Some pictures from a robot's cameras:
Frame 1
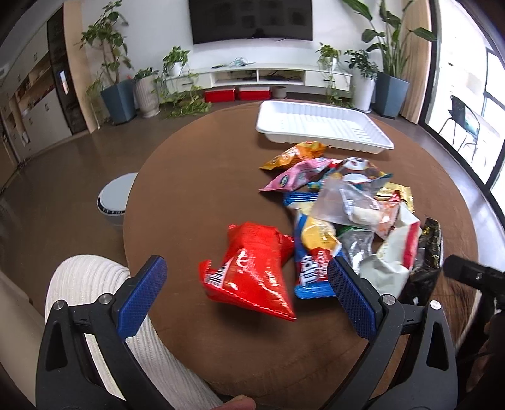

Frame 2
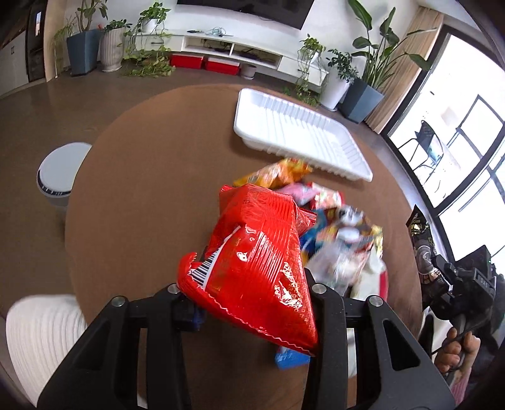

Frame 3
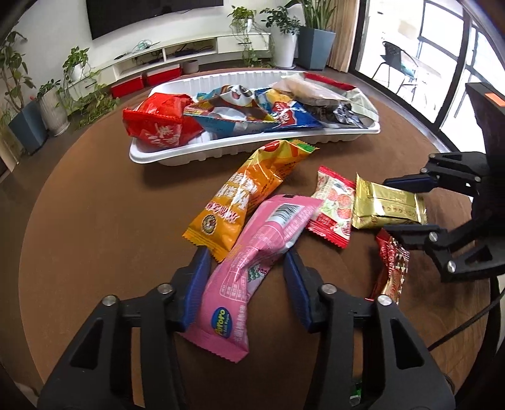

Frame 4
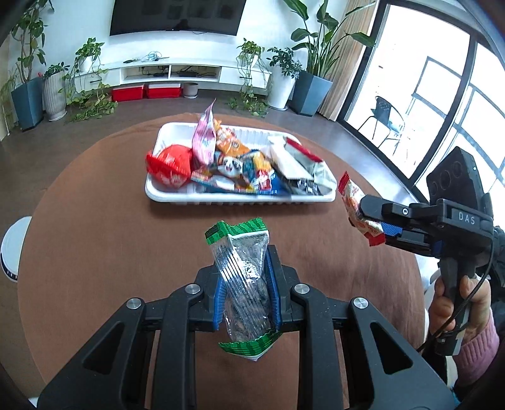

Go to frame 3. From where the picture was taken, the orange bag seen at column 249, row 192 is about 0.13 meters away.
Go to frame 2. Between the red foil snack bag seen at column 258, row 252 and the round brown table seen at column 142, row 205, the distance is 0.14 meters.
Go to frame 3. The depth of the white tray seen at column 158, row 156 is 0.14 meters.
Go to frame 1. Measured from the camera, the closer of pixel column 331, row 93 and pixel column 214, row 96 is pixel column 331, row 93.
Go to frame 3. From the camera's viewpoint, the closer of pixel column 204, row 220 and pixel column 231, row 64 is pixel column 204, row 220.
